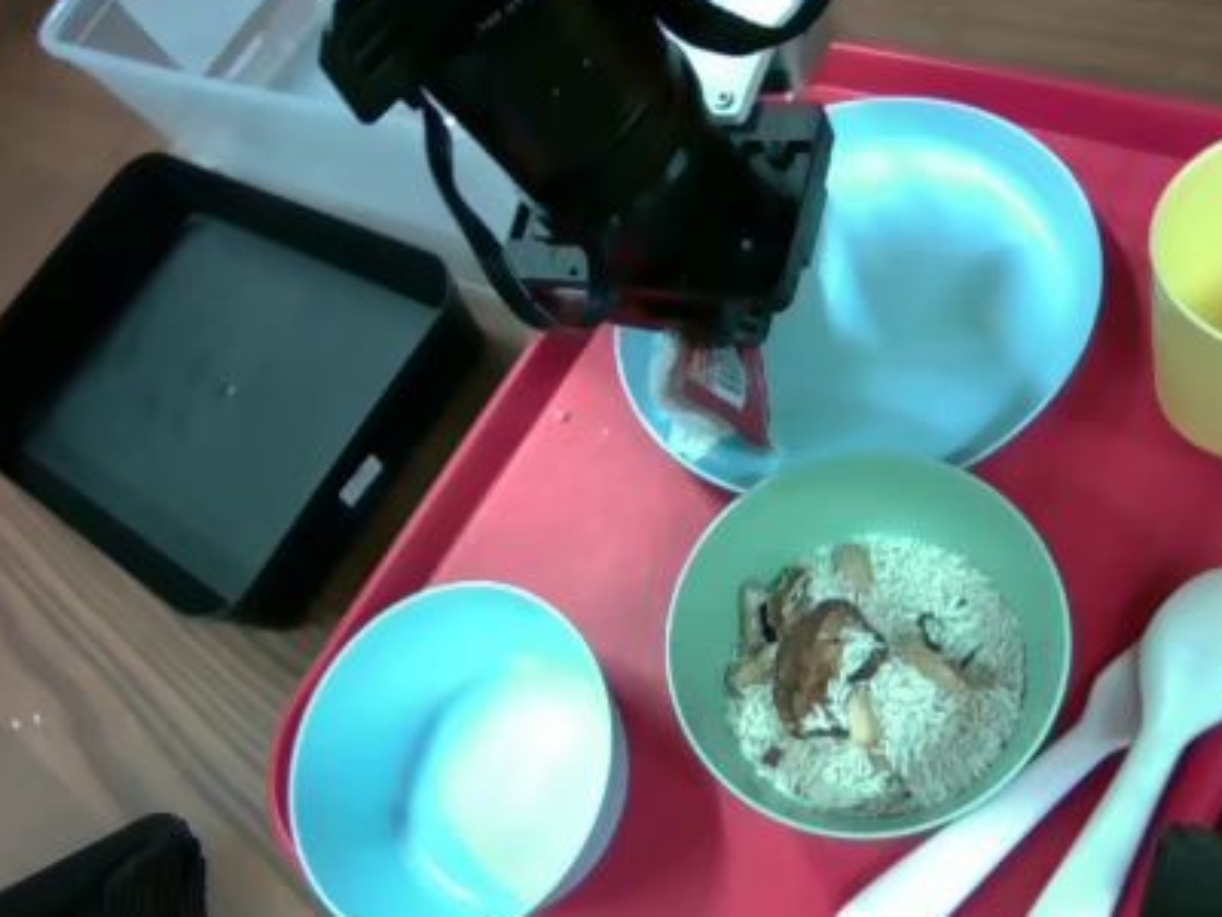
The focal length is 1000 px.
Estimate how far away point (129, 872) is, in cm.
8.2
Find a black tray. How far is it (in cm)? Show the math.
Position in the image: (203, 386)
Endpoints: (93, 542), (323, 214)
Size in the image = sqrt((323 - 93)^2 + (542 - 214)^2) = 401 px
Real size: about 19.7 cm
Depth = focal length * real size / size in the image = 1000 * 19.7 / 401 = 49.1 cm
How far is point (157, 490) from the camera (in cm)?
48.4
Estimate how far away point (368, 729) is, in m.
0.36
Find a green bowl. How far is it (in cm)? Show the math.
Position in the image: (875, 493)
Endpoints: (869, 456), (869, 839)
Size in the image = 839 - 456 = 383 px
Real size: about 11.8 cm
Depth = focal length * real size / size in the image = 1000 * 11.8 / 383 = 30.8 cm
